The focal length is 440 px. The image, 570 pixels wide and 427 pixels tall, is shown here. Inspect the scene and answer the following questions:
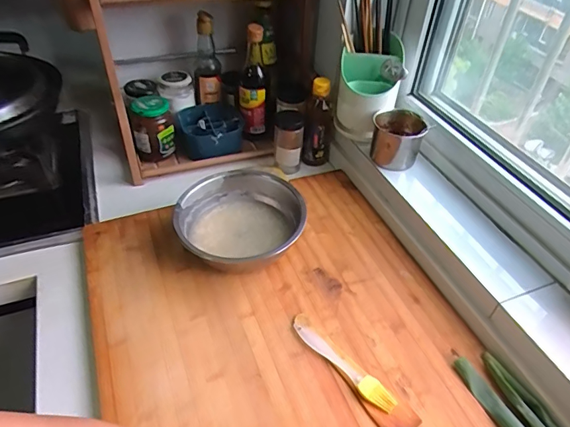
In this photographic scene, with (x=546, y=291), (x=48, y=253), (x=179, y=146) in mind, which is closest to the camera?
(x=546, y=291)

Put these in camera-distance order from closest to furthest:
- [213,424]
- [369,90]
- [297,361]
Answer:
[213,424] → [297,361] → [369,90]

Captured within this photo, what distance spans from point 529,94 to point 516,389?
535 millimetres

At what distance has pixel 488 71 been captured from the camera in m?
0.85

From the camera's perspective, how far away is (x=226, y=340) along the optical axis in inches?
22.82

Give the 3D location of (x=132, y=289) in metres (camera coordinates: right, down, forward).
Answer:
(-0.224, 0.111, 0.639)

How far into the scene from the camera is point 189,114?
94.4 cm

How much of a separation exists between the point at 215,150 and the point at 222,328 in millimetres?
405

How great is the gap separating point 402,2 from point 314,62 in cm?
22.3

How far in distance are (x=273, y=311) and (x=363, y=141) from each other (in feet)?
1.30

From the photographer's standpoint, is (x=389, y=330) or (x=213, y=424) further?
(x=389, y=330)

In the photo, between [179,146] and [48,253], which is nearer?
[48,253]

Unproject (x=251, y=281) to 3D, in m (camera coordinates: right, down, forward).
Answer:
(-0.050, 0.102, 0.652)

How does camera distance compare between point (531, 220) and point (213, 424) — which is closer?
point (213, 424)

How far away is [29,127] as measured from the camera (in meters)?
0.78

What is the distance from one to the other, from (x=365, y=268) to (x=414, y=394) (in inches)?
7.98

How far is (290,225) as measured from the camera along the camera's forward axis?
2.329 feet

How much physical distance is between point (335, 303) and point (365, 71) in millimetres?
424

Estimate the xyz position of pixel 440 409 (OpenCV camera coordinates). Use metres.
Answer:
(0.189, 0.239, 0.529)

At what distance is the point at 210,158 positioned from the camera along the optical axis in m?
0.86

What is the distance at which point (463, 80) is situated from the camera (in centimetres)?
84.3

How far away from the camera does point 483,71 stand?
84.7cm

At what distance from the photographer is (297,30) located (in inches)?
34.08
